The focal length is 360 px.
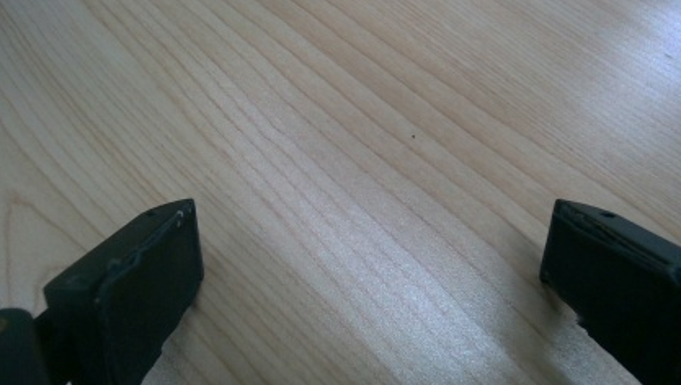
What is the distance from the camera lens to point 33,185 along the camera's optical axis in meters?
0.111

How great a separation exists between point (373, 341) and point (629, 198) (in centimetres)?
9.0

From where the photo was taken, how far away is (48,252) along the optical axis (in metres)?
0.101

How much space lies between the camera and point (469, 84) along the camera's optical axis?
129 mm

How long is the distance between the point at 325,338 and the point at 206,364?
0.100 ft

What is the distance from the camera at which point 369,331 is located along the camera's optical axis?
0.301 ft

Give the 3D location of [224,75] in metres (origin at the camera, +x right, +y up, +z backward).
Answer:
(-0.043, 0.043, -0.131)

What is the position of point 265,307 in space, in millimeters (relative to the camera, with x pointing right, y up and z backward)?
(-20, -31, -94)

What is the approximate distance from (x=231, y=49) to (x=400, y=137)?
0.075 meters

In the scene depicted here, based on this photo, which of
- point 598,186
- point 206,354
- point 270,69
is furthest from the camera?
point 270,69

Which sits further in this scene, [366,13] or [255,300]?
[366,13]

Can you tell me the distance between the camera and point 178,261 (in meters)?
0.073

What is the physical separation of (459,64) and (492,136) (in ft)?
0.109

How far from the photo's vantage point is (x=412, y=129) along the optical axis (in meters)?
0.120

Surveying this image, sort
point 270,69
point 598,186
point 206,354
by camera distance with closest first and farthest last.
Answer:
point 206,354, point 598,186, point 270,69

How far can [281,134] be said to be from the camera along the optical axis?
119 millimetres

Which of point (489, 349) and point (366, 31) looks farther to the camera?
point (366, 31)

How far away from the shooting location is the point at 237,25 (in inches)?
5.64

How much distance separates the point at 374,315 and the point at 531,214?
0.184 feet

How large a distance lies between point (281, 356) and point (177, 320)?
1.12 inches

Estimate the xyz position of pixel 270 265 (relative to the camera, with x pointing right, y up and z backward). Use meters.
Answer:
(-0.020, -0.020, -0.099)

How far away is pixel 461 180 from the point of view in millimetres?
111

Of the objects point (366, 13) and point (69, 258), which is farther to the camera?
point (366, 13)
